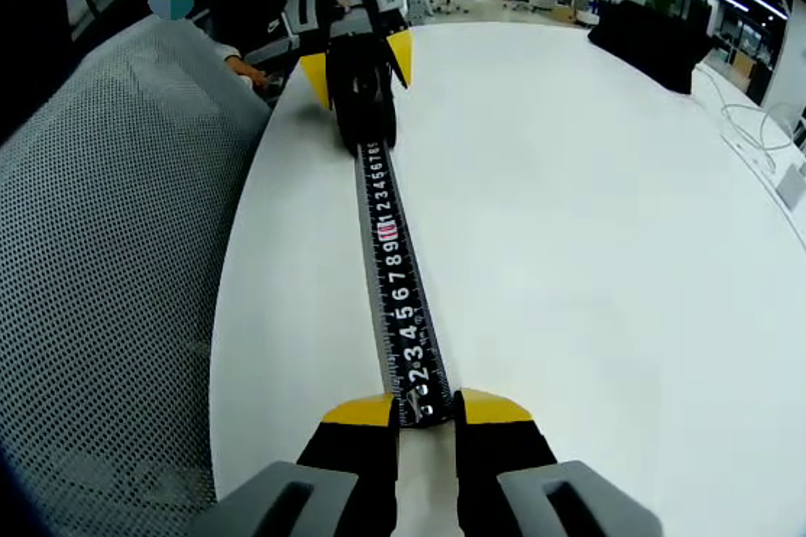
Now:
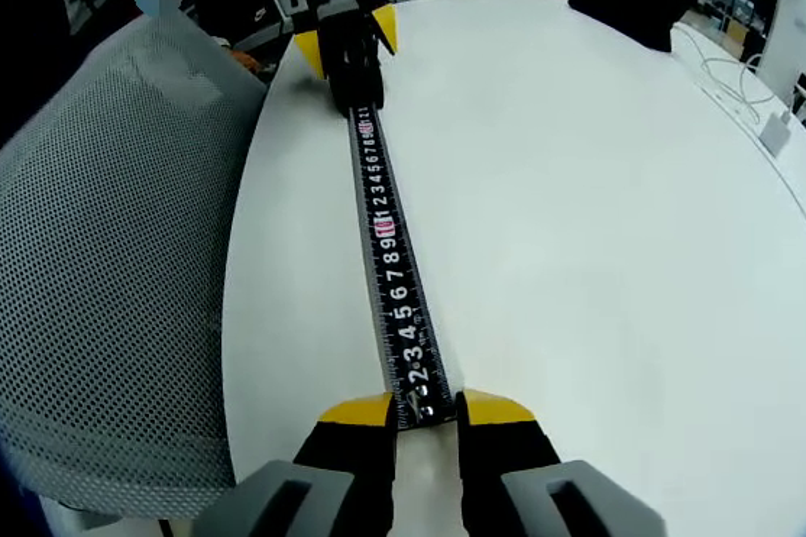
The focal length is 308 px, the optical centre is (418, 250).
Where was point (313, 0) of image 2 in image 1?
[324, 17]
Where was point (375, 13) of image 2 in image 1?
[390, 39]
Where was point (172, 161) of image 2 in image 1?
[168, 181]
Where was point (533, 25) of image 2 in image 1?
[550, 59]
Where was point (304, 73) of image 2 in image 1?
[310, 99]
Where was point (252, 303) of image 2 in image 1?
[242, 349]
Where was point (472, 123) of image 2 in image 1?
[486, 168]
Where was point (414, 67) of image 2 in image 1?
[427, 96]
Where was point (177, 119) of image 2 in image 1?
[176, 135]
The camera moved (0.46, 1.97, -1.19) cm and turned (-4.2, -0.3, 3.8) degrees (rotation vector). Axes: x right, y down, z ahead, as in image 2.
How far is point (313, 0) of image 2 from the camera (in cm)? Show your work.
Match in image 1: (324, 17)
Lens distortion: too large to triangulate
Depth ≈ 19.5 cm
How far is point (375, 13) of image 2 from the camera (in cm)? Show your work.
Match in image 1: (390, 39)
Lens distortion: too large to triangulate
Depth ≈ 20.4 cm
